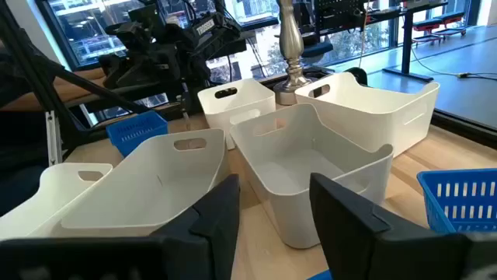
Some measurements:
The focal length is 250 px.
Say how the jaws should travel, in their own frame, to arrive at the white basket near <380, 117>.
Right by 6.1 inches / down by 1.1 inches / forward by 8.5 inches
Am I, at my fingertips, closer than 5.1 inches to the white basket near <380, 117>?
Nope
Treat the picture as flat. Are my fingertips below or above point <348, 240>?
Above
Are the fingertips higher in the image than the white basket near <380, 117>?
Nope
